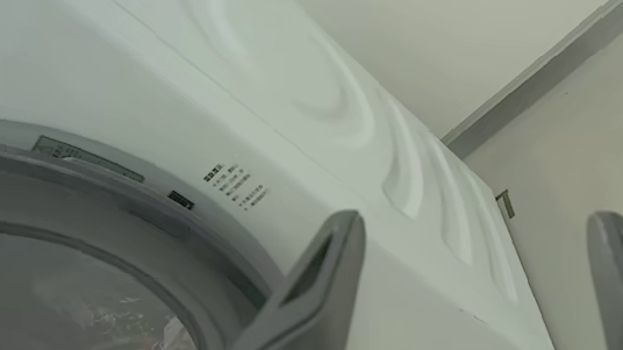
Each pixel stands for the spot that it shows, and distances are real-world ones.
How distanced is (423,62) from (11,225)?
2.364 ft

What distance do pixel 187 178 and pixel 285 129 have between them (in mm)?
98

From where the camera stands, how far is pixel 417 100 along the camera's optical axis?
105.5 centimetres

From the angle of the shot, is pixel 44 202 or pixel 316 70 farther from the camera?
pixel 316 70

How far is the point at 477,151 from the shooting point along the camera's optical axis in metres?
1.139

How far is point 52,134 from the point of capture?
470 millimetres

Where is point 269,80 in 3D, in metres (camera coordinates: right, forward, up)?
(-0.039, 0.591, 0.092)

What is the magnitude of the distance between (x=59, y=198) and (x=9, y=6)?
129 mm

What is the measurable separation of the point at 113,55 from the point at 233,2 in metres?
0.256

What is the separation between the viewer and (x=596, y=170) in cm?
80.4

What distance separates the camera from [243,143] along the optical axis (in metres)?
0.471

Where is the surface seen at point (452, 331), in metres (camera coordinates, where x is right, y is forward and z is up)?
(0.138, 0.549, -0.156)

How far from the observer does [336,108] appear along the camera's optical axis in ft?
2.246

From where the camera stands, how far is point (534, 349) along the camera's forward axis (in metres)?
0.597

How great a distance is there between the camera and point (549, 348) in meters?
0.631

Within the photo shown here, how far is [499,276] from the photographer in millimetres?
686

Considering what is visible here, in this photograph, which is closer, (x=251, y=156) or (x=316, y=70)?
(x=251, y=156)

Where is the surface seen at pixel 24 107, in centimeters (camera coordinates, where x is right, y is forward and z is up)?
(-19.7, 46.2, 4.6)

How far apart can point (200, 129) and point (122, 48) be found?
2.91 inches

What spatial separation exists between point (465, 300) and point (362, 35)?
58.2 centimetres
